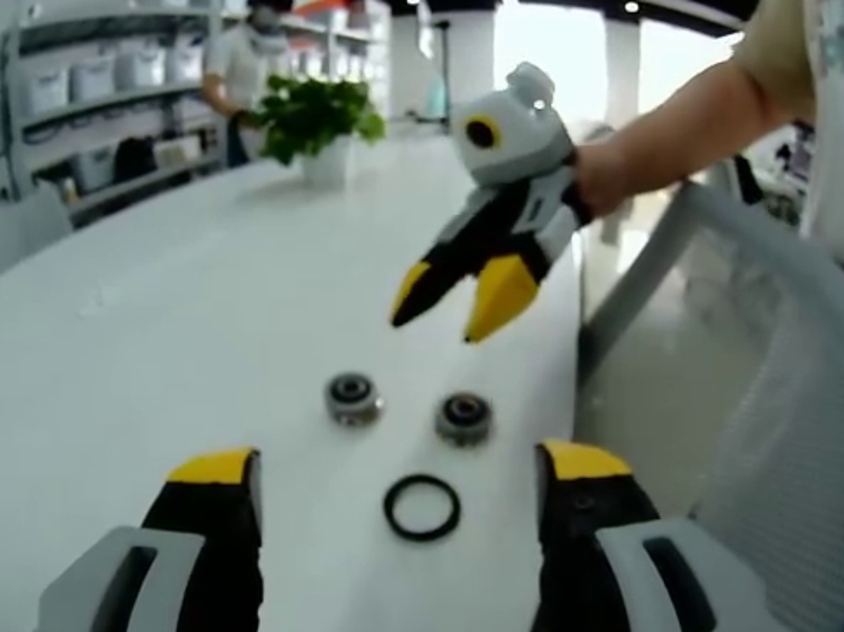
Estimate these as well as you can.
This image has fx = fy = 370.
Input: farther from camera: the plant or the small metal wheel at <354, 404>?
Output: The plant.
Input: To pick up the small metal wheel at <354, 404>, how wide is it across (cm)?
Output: 3.9 centimeters.
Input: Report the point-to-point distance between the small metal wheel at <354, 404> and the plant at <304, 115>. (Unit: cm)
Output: 73.1 centimeters.
